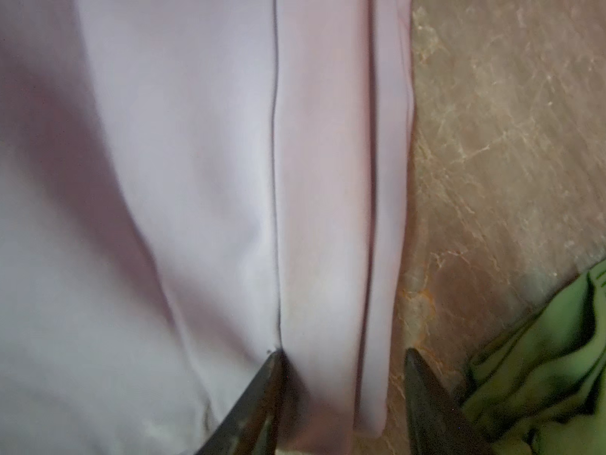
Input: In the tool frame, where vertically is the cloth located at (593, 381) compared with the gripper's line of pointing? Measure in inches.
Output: down: 1.5
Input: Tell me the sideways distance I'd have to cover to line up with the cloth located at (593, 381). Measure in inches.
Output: right: 5.1
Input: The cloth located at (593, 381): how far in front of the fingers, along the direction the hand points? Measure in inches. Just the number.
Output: 0.8
